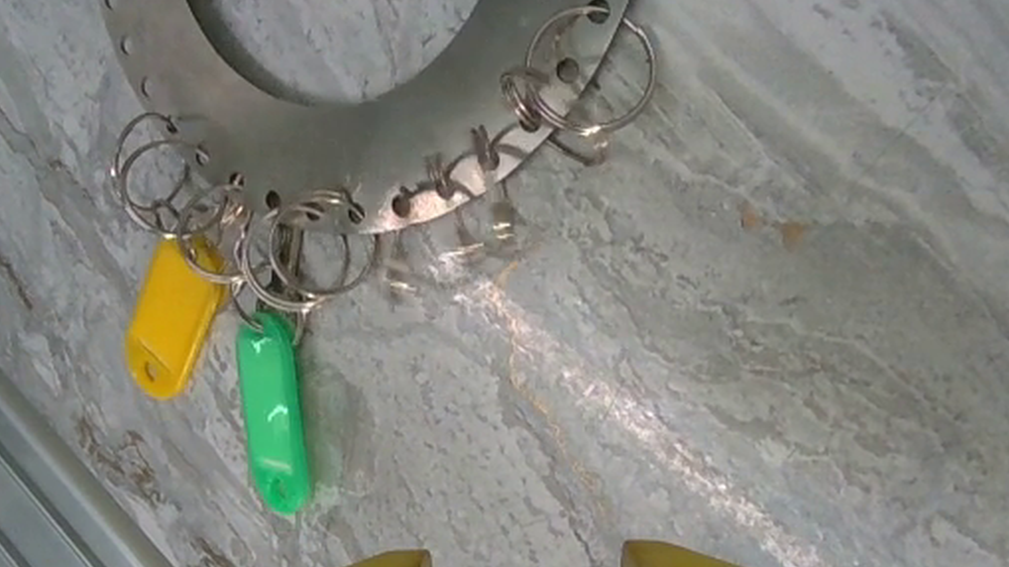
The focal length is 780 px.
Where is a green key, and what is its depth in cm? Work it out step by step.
Location: (276, 409)
Edge pixels: (261, 309), (284, 514)
Span in the image = √((284 - 261)² + (514 - 309)²) = 206 px
Actual span ≈ 5.0 cm
Distance from the camera = focal length × actual span / span in the image = 780 × 5.0 / 206 = 18.9 cm
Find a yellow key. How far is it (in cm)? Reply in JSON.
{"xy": [173, 320], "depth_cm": 19.4}
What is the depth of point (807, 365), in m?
0.13
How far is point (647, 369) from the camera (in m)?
0.14
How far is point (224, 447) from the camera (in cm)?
19.8
